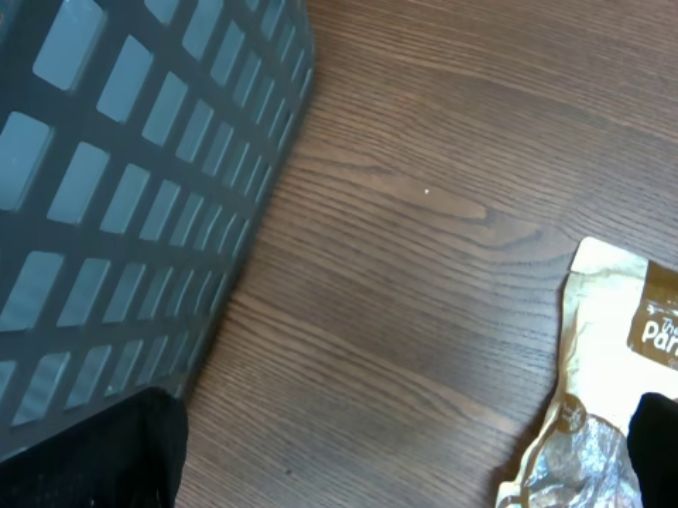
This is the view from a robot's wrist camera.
- To point the jaws dead-on at the grey lattice basket @ (125, 100), how much should they move horizontally and vertically in the gripper frame (cm)?
= left: 9.1, then up: 5.1
- How far left or right should I steer the arm to line up with the snack bag @ (674, 336) (cm)?
= right: 16.7
- Camera distance of the grey lattice basket @ (125, 100) (cm)? Leave out the unit.
= 15.2
- how far forward along the tool axis is the snack bag @ (674, 336) relative to the finger tips
Use cm. Leave out the unit.
= 15.4
